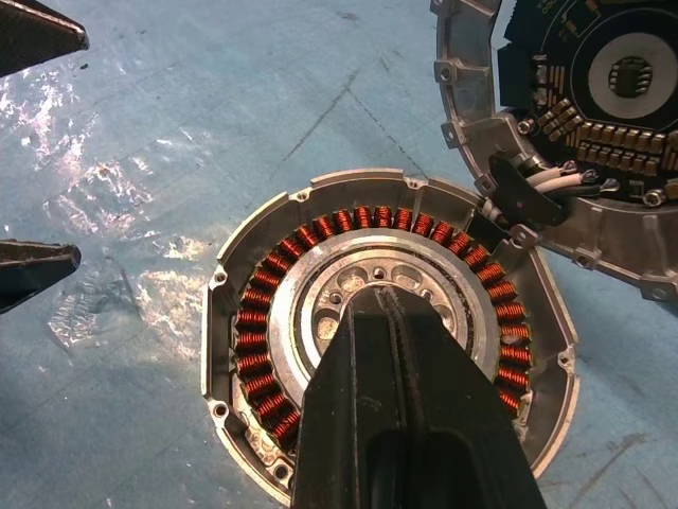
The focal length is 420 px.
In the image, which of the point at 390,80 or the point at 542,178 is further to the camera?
the point at 390,80

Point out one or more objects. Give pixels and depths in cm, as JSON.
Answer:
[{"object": "round grey metal motor housing", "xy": [281, 320], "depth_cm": 11.3}]

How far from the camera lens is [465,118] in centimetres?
11.6

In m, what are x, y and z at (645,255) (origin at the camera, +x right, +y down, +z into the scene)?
(0.072, 0.000, 0.095)

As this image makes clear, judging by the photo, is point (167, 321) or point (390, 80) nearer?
point (167, 321)

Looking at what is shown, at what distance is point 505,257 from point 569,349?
0.104ft

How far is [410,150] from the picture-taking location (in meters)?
0.18

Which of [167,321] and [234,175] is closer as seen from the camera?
[167,321]

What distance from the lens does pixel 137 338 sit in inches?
5.53

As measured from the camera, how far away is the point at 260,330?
11.4 cm

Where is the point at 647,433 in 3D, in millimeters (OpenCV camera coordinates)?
(95, 54, 125)

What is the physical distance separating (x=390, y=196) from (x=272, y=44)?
131mm

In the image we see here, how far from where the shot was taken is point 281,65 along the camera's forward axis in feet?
0.68

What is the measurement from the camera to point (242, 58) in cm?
20.9

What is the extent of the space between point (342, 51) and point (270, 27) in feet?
0.14

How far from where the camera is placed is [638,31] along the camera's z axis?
7.8 centimetres

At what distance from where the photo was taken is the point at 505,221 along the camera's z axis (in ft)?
0.40

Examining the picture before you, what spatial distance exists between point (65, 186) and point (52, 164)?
0.01 metres
